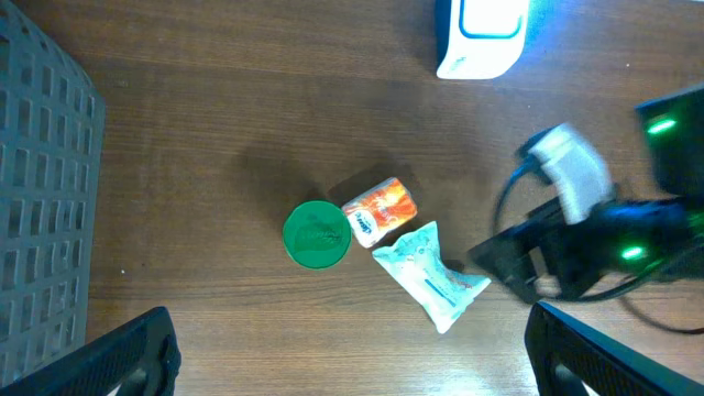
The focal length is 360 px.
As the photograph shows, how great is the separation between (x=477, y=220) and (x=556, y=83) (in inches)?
8.51

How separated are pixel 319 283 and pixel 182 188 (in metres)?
0.191

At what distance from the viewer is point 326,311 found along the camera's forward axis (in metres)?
0.422

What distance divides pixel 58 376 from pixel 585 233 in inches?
12.62

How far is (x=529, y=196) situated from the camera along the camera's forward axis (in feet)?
1.518

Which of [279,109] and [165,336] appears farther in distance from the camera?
[279,109]

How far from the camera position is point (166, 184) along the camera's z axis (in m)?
0.403

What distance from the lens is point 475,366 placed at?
0.444 meters

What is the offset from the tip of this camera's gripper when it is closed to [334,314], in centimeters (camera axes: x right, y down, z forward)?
(-2.2, 10.2, 32.7)

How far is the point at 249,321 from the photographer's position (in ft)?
1.343

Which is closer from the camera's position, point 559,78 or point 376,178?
point 376,178

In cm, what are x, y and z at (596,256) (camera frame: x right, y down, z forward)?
(18.8, 4.5, 27.4)

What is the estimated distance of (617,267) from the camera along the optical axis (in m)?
0.263

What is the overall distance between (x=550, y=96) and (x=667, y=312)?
0.337 metres

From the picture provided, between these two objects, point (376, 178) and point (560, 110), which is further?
point (560, 110)

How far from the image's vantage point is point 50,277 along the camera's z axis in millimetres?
309

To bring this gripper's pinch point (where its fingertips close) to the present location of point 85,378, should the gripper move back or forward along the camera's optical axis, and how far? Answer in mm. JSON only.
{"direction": "back", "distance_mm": 28}

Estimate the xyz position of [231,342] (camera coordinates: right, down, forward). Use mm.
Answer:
(-140, 164, 406)

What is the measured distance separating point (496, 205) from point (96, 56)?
0.505 m

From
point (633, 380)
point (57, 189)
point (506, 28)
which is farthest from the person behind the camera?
point (506, 28)

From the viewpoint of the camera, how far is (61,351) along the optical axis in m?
0.338

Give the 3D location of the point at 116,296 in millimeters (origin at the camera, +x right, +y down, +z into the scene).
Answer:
(-263, 108, 391)

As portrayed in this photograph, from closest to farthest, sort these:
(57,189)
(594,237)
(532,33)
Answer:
(594,237), (57,189), (532,33)

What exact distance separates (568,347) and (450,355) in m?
0.406

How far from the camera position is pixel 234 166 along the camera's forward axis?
41.4 cm

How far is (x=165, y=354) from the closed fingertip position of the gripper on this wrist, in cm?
4.9

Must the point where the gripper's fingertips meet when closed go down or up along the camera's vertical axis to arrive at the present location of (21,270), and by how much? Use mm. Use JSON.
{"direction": "down", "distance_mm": 21}
